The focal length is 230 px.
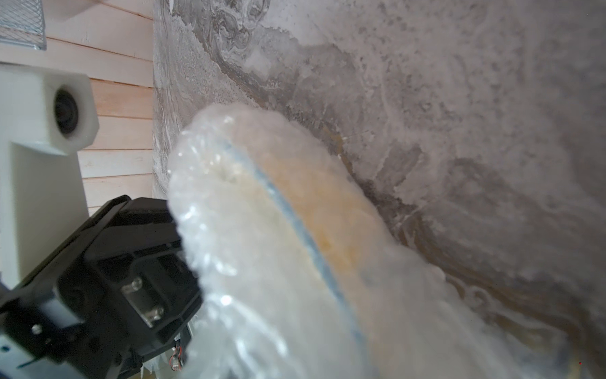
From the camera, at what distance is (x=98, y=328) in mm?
97

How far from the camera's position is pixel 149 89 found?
445mm

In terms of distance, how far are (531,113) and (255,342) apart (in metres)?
0.100

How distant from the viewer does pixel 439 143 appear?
0.090 m

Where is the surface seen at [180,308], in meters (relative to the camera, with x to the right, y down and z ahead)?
(-0.068, 0.061, 0.121)

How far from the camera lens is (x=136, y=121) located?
1.499 feet

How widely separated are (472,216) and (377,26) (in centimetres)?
8.0

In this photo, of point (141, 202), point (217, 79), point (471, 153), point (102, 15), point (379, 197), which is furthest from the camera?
point (102, 15)

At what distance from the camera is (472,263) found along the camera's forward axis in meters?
0.088

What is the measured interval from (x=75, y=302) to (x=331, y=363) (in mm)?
102

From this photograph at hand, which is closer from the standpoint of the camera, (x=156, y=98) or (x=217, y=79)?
(x=217, y=79)

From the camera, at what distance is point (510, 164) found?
78 mm

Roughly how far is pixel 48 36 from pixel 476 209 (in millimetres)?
562

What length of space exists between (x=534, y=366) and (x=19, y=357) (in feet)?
0.583

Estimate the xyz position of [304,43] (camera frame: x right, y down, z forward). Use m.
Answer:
(0.000, -0.078, 0.129)

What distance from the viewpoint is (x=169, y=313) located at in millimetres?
117

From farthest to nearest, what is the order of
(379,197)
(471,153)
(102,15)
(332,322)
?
(102,15)
(379,197)
(471,153)
(332,322)

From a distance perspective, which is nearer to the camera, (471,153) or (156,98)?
(471,153)

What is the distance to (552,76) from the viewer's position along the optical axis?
0.228 feet

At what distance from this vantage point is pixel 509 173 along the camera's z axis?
7.8 centimetres

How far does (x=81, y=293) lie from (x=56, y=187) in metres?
0.051

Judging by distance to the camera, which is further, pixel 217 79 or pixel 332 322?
pixel 217 79

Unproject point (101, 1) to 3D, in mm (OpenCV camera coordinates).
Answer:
(-329, -287, 338)
